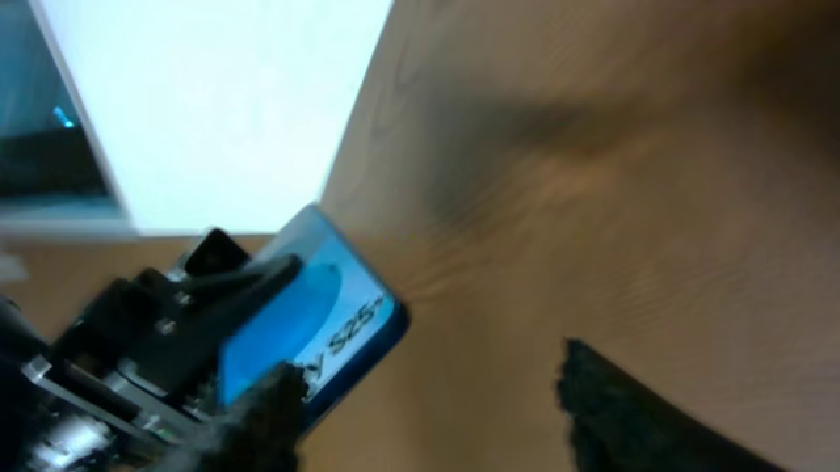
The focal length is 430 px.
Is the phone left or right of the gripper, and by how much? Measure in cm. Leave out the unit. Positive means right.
-3.3
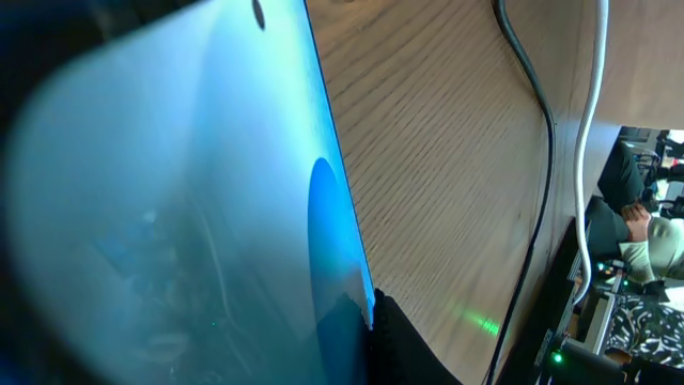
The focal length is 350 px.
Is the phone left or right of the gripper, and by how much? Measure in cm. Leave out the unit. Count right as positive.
-3.3
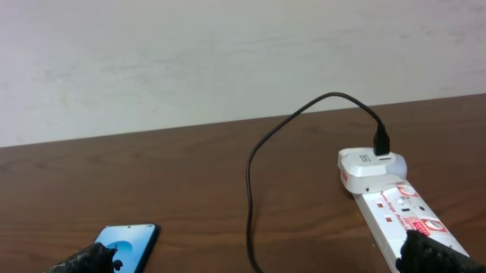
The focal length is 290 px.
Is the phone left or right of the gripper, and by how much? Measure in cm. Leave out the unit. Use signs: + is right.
-13.8
